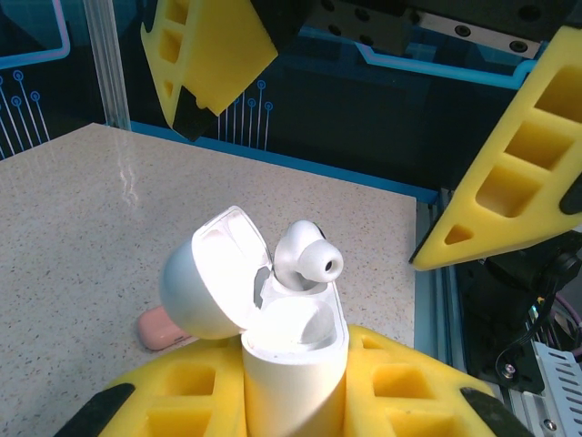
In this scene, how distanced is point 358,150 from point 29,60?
0.61 meters

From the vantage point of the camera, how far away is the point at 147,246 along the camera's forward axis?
1.522 feet

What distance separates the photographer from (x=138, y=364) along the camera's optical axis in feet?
1.07

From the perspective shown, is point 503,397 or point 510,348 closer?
point 503,397

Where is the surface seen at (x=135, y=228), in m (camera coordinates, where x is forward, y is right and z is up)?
(0.492, -0.216, -0.014)

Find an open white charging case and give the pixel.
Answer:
(296, 363)

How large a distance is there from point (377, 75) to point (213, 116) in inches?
21.81

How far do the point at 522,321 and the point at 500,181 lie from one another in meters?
0.39

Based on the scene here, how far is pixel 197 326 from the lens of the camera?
64 millimetres

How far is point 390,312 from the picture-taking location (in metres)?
0.41

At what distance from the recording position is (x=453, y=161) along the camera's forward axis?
0.65 meters

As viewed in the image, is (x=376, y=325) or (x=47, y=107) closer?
(x=376, y=325)

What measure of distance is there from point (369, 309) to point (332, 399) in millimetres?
366

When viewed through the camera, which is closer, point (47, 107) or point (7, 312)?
point (7, 312)

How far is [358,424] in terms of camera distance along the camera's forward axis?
0.06 metres

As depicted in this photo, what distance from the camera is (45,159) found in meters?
0.62

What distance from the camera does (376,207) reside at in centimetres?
60.2

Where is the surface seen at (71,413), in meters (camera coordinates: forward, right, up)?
(0.286, -0.180, -0.160)
